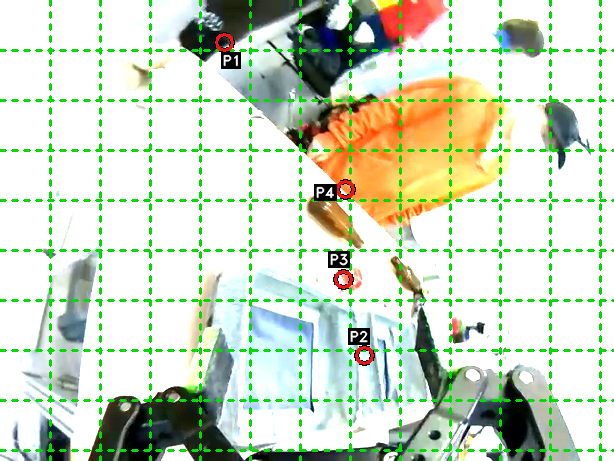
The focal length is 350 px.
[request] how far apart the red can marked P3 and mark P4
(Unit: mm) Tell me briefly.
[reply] Roughly 523 mm in a straight line.
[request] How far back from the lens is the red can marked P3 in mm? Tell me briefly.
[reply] Estimated at 695 mm.
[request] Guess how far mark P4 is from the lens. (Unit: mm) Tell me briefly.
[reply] Close to 1154 mm.
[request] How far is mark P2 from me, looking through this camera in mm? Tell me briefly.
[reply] Looks like 630 mm.
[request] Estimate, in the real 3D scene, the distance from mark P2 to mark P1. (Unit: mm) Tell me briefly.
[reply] Roughly 1223 mm.
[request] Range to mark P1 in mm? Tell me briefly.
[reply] Close to 1204 mm.
